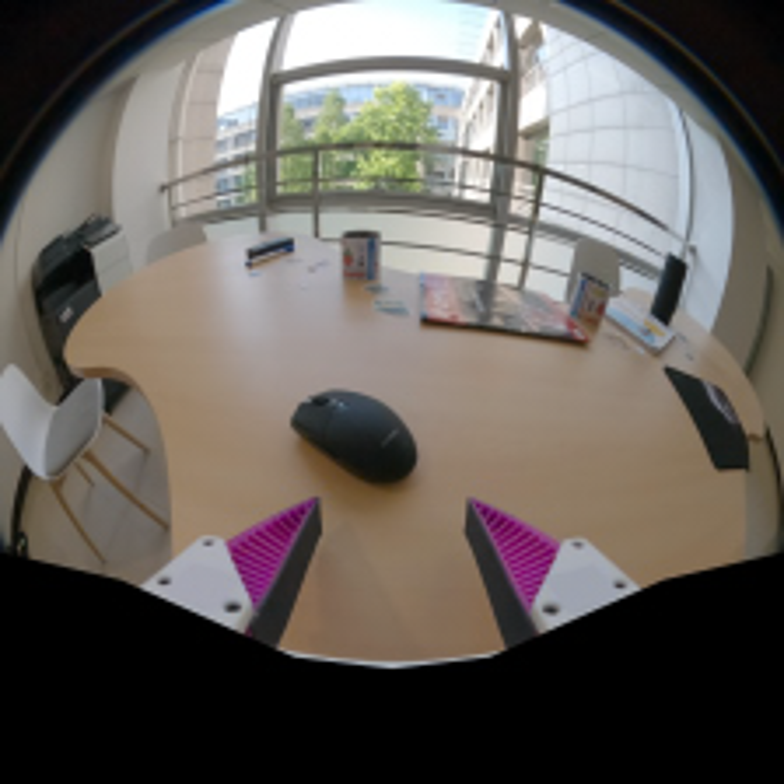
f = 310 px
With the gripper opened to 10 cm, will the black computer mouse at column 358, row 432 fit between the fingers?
yep
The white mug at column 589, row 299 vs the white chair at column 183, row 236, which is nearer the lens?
the white mug
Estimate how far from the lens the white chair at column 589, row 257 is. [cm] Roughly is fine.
about 116 cm
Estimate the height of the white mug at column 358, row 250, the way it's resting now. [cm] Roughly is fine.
about 8 cm
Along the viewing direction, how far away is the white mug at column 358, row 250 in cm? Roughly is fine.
about 49 cm
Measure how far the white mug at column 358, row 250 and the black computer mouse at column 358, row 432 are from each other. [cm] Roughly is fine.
about 39 cm
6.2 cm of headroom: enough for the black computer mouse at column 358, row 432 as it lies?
yep
